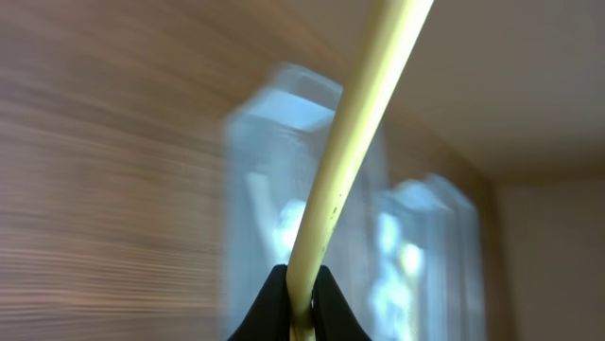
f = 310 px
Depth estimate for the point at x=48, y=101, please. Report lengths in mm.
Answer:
214 mm
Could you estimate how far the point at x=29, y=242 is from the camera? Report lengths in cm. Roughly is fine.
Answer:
19 cm
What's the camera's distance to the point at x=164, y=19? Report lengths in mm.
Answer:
288 mm
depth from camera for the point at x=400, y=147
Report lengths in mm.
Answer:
572 mm
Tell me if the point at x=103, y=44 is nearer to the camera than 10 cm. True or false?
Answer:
false
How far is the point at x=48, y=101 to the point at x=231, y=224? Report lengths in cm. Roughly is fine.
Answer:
17 cm
